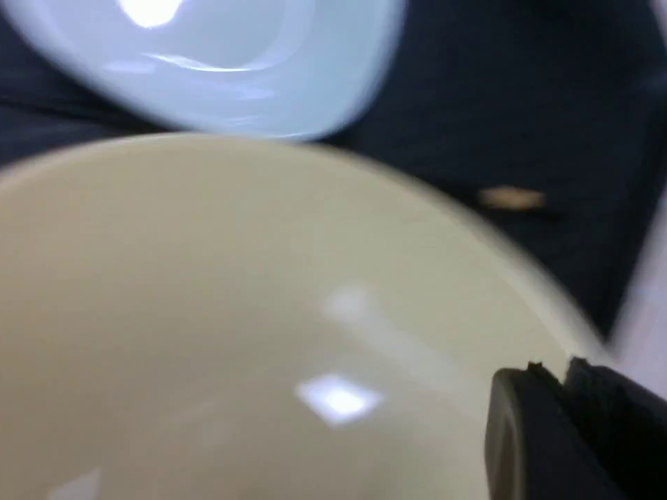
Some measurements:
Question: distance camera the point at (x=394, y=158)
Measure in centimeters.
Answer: 25.9 cm

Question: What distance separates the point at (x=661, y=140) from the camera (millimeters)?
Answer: 294 mm

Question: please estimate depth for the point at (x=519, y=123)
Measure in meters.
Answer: 0.276 m

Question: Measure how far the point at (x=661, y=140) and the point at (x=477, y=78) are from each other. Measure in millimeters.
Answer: 94 mm

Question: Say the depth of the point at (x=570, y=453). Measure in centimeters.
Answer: 9.1 cm

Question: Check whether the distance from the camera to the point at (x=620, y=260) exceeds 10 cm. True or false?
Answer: True

